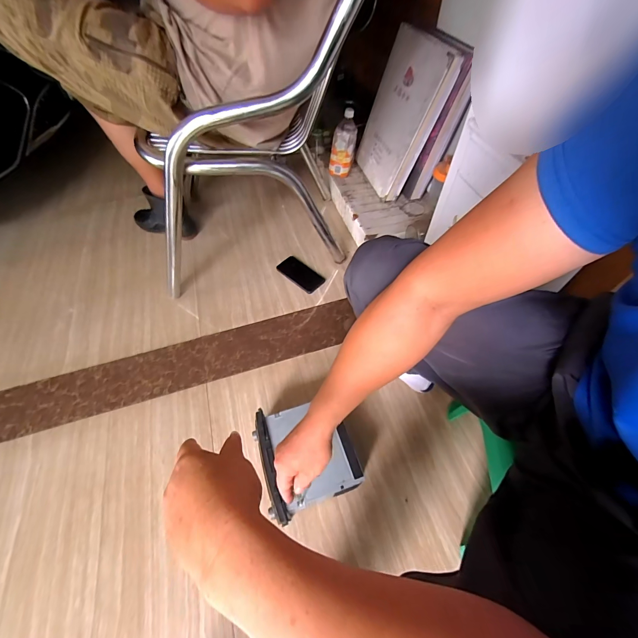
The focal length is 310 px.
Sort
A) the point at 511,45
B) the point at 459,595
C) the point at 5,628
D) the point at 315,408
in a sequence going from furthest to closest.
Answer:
1. the point at 5,628
2. the point at 511,45
3. the point at 315,408
4. the point at 459,595

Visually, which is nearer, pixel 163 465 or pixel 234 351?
pixel 163 465

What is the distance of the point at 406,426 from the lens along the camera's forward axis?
0.74m

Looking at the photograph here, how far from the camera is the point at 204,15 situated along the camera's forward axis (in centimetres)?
58.4

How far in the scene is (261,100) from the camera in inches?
23.18

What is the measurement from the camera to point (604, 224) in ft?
0.68

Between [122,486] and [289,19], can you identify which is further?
[122,486]

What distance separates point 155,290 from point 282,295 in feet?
1.39

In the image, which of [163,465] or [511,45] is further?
[163,465]

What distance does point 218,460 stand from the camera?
0.27m

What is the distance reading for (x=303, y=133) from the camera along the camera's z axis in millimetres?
762

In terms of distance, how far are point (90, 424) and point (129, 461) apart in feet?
0.52

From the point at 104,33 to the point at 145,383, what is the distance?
2.463ft

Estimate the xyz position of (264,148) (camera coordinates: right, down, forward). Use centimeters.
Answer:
(-13.8, -43.1, 77.2)

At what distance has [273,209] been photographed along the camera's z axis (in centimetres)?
129.0

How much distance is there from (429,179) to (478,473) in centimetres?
94.9

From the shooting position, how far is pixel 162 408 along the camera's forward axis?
0.78m

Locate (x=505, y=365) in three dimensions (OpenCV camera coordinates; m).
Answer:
(0.250, 0.062, 0.410)

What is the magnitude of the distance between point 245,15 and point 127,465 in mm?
949

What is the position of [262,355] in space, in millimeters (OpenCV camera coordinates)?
(-162, 104, 873)

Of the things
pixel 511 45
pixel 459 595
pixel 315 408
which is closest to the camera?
pixel 459 595

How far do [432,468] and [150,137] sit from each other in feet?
3.40

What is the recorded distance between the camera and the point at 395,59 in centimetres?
104.9
